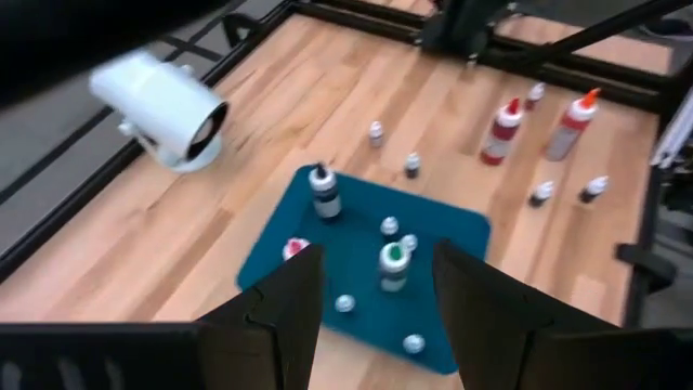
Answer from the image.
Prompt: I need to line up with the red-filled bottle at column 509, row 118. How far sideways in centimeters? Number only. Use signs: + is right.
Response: +19.9

